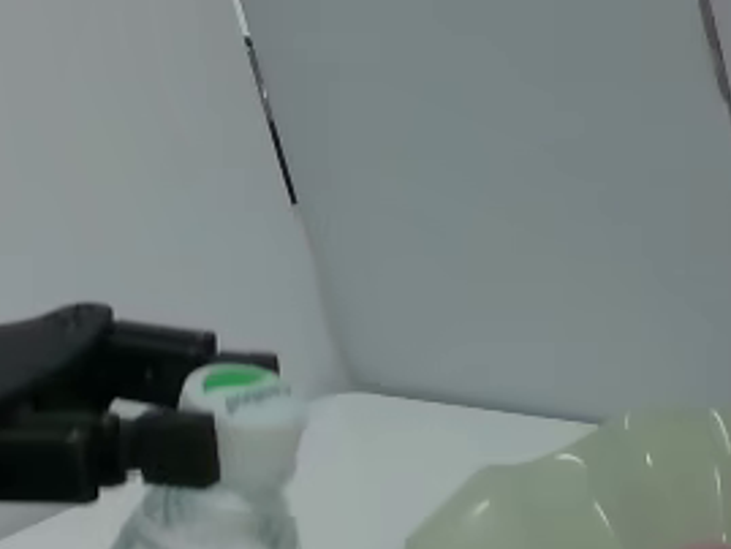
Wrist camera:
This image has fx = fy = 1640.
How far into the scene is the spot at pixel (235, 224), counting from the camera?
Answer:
103.6 centimetres
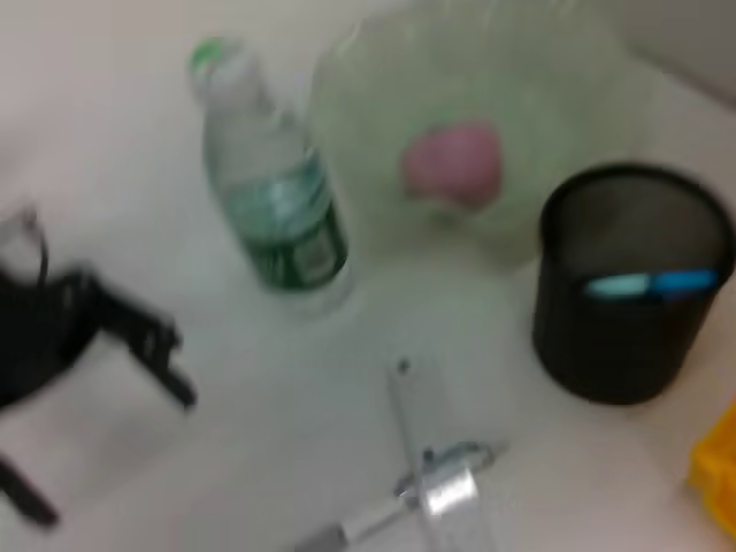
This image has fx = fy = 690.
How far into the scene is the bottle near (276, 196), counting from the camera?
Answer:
33.7 centimetres
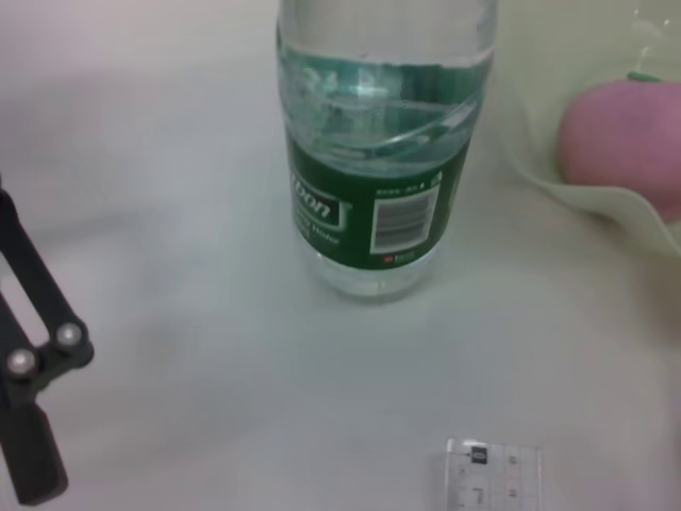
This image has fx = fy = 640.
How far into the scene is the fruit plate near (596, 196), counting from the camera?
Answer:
22.0 centimetres
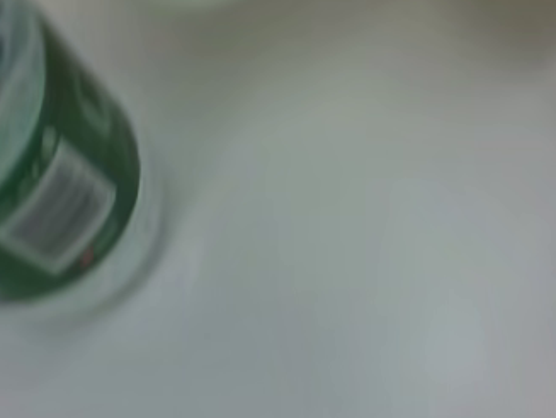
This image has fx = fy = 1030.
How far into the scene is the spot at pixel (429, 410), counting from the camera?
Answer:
22.5 centimetres
